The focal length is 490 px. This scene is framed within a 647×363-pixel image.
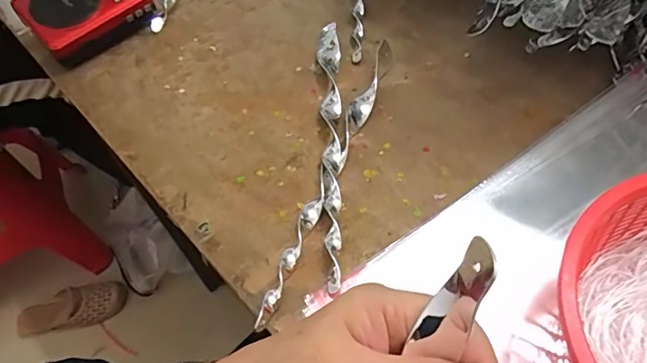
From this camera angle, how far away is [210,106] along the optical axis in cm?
46.6

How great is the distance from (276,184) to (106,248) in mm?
991

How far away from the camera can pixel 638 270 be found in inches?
12.13

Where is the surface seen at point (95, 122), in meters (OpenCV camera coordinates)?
(-0.214, -0.055, 0.459)

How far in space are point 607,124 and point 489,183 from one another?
0.410ft

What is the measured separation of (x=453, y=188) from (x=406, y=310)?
195 mm

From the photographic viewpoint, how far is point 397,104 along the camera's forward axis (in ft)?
1.47

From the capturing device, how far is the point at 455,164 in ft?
1.32

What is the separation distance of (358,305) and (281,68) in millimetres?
331

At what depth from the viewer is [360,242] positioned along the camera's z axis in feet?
1.21

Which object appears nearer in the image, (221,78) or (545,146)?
(545,146)

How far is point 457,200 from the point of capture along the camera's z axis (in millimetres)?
375

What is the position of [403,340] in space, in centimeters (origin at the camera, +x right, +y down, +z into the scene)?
(3.4, 6.9, 21.0)

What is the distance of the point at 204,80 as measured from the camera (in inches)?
19.17

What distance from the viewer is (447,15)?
52.1 centimetres

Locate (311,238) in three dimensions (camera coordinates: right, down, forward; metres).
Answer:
(-0.009, 0.043, 0.371)

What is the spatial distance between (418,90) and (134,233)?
2.960 ft

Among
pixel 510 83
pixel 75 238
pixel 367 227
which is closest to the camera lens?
pixel 367 227

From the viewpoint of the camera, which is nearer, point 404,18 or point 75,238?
point 404,18

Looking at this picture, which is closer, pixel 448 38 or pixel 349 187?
pixel 349 187

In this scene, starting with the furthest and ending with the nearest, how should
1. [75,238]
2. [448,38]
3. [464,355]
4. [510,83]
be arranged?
[75,238]
[448,38]
[510,83]
[464,355]

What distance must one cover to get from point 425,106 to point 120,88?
0.973ft

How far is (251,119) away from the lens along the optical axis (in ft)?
1.49
